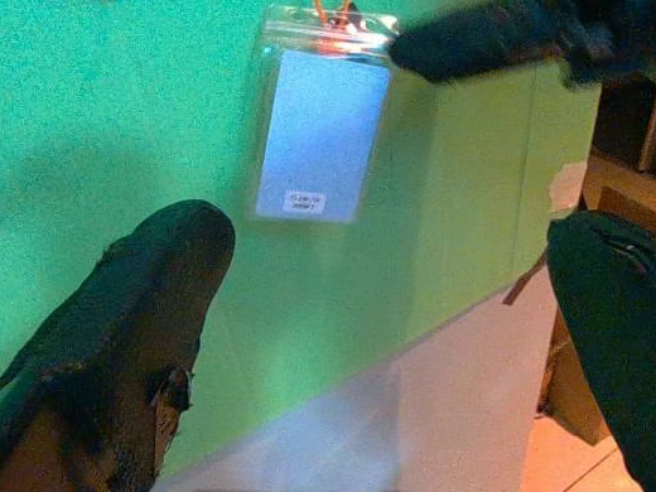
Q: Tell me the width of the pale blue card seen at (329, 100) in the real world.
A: 5.3 cm
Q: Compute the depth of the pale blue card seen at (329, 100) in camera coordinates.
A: 23.9 cm
